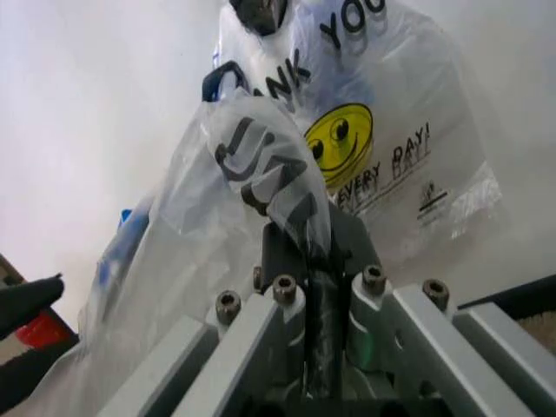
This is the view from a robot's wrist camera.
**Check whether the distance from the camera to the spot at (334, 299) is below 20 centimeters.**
yes

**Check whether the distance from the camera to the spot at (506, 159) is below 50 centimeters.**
yes

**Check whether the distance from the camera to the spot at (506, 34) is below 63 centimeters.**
yes

